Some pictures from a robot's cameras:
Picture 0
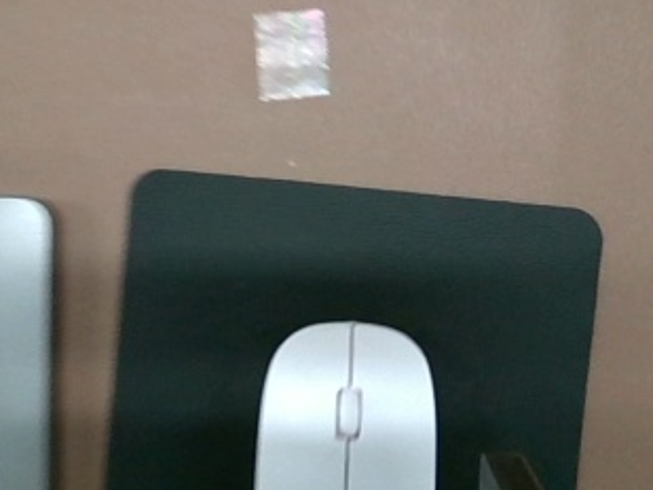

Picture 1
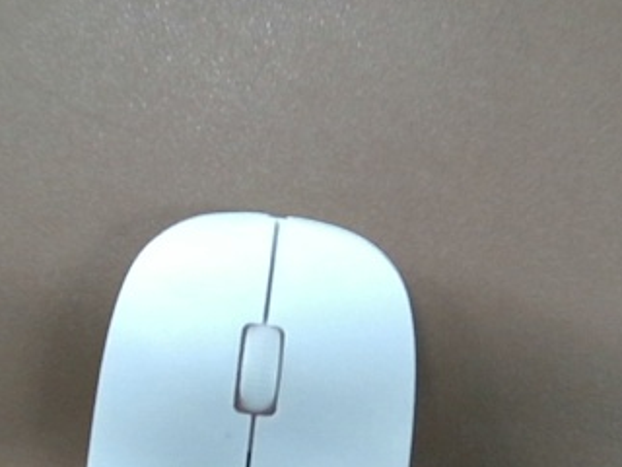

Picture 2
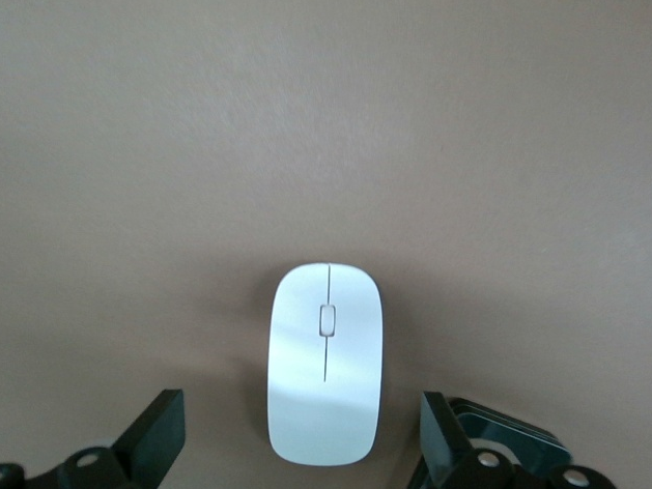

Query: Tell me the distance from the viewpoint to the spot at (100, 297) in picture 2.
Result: about 22.2 centimetres
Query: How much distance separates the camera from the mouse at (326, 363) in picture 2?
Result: about 20.5 centimetres
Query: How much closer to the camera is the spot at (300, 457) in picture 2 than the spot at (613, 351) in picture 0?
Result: 7.4 centimetres
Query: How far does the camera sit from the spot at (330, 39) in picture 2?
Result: about 20.8 centimetres
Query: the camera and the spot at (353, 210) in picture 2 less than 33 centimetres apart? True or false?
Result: true
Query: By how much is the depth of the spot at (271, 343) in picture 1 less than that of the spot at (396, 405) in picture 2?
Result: 9.6 centimetres
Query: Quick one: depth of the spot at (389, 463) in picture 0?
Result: about 28.7 centimetres
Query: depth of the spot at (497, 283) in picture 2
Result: about 22.3 centimetres
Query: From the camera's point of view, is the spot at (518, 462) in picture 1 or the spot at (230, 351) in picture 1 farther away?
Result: the spot at (518, 462) in picture 1
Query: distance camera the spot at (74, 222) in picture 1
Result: about 15.1 centimetres
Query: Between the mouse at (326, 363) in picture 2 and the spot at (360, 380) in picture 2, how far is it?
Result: about 2.0 centimetres
